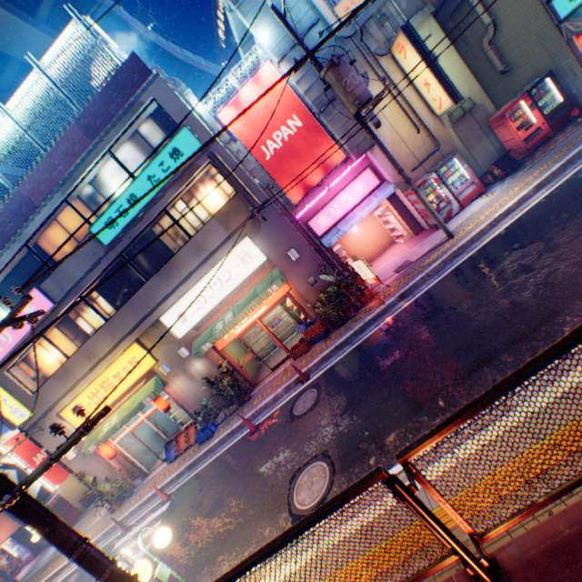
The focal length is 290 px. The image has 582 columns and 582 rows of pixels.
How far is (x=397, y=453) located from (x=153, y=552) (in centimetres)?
1087

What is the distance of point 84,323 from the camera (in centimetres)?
1360

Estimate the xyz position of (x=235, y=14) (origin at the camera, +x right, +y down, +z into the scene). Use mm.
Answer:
(-2401, -11887, 12492)

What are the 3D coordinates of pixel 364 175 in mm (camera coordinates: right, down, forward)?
(3380, -5312, 13438)

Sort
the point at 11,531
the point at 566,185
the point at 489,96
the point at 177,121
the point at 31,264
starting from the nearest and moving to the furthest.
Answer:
the point at 566,185, the point at 177,121, the point at 31,264, the point at 489,96, the point at 11,531

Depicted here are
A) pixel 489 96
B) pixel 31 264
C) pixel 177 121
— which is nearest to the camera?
pixel 177 121

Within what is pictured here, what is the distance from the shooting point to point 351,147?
1238cm

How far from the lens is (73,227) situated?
41.5 feet

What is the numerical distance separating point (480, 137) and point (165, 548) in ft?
62.8

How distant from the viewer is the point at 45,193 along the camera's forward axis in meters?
11.7

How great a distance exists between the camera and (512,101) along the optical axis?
11.8 meters

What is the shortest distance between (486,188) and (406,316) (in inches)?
302

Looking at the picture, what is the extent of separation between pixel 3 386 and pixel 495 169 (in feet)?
79.3

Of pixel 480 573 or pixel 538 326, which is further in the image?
pixel 538 326

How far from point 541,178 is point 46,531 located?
14148 millimetres

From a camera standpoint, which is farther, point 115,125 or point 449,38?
point 449,38

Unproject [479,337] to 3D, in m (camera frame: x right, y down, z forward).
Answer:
(4.11, 1.02, 6.33)

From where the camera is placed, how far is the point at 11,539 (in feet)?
59.9

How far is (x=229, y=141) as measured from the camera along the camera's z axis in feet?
40.7

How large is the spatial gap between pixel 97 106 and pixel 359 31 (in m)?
10.5

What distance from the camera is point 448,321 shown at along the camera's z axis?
7.54 meters

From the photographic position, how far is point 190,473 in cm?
1182

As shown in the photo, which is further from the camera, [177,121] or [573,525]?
[177,121]
